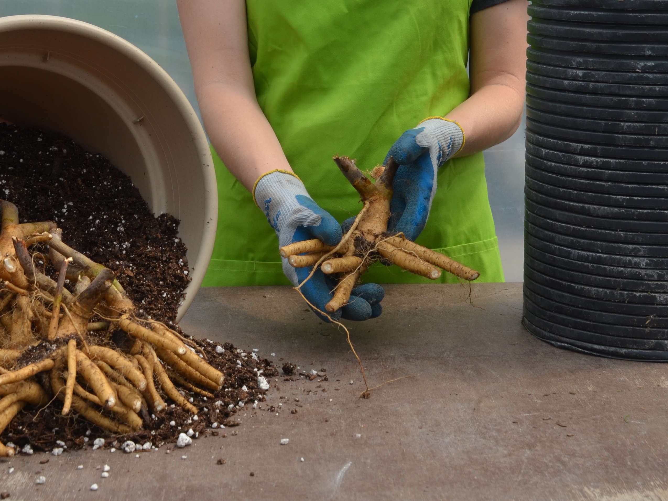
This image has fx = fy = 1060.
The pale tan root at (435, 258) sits 1185 millimeters from the camera.
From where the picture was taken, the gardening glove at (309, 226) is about 1165 millimeters away.
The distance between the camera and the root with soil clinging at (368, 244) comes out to 1187 millimeters.
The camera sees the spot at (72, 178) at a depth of 1238 millimeters.
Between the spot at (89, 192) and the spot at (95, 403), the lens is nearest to the spot at (95, 403).
